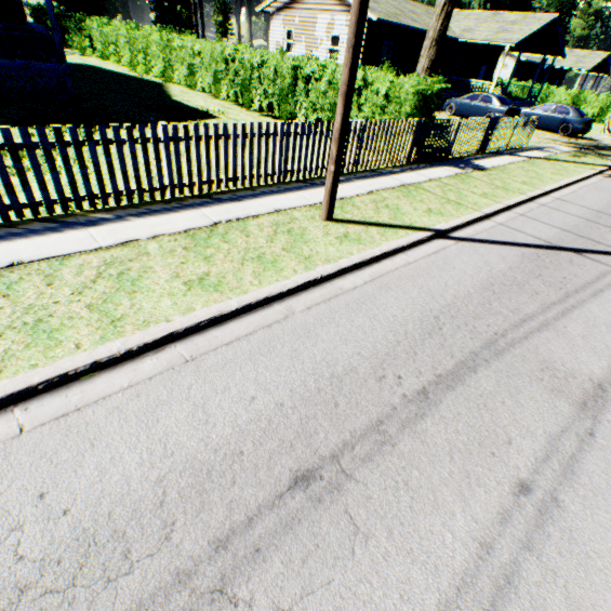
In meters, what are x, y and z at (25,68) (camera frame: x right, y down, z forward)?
(-9.57, -8.08, 12.06)

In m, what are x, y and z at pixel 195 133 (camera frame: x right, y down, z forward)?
(-1.97, -3.06, 6.25)

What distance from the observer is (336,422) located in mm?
3048

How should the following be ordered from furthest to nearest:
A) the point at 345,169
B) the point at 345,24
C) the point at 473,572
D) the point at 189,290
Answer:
the point at 345,24, the point at 345,169, the point at 189,290, the point at 473,572

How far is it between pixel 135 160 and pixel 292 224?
2796 millimetres

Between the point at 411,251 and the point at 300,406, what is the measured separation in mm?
3949

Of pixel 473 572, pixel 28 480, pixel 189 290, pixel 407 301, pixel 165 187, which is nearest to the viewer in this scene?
pixel 473 572

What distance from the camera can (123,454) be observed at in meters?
2.61

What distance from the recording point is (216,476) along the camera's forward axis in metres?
2.55

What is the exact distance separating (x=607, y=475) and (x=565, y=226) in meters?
7.03

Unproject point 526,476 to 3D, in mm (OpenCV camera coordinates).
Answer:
(1823, 1415, 2819)

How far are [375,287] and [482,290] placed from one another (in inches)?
67.0

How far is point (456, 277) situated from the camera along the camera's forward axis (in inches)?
216

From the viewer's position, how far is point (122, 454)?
2614mm

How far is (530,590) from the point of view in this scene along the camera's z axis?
7.13 feet

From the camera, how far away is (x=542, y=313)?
489 centimetres

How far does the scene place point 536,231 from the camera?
756 centimetres

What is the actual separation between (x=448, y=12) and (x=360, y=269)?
11250 millimetres

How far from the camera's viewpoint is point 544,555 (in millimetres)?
2350

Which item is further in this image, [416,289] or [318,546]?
[416,289]

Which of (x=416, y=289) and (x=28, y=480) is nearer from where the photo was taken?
(x=28, y=480)

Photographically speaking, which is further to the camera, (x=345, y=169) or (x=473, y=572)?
(x=345, y=169)

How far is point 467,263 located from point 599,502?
13.0ft
